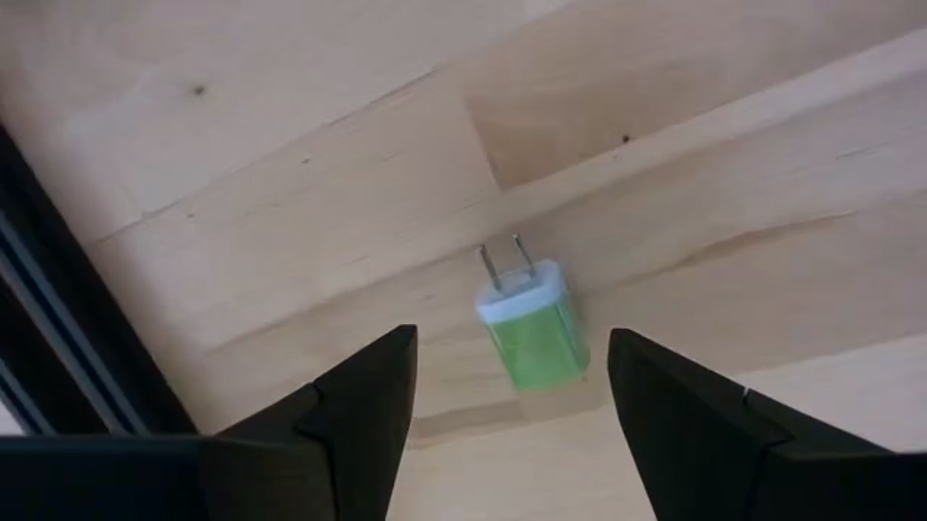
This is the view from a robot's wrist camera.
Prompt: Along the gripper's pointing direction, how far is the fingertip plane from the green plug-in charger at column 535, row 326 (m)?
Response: approximately 0.040 m

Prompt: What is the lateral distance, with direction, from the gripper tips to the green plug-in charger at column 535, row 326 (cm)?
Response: right: 1.1 cm

